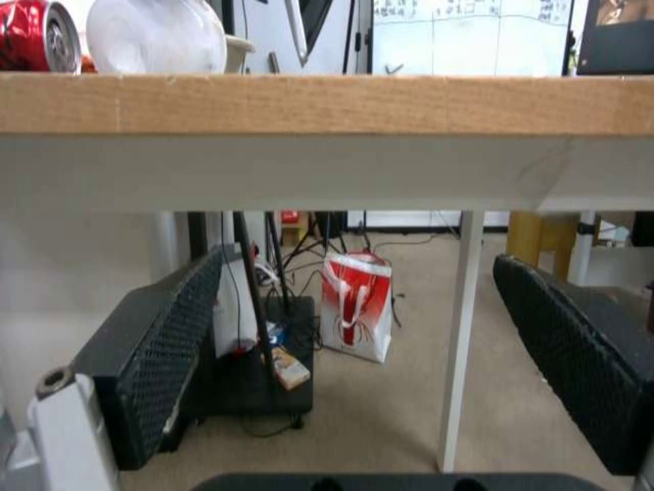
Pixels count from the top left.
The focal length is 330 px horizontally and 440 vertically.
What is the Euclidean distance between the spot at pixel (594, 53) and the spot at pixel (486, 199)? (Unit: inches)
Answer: roughly 49.1in
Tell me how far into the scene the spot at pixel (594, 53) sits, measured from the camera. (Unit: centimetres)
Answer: roughly 112.0cm
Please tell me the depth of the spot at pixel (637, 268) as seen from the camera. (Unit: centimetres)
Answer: roughly 129.7cm
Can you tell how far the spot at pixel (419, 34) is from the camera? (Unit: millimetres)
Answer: roughly 2447mm
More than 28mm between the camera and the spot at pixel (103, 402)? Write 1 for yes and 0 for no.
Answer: 1
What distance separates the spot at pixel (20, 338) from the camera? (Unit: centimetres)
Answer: roughly 92.2cm
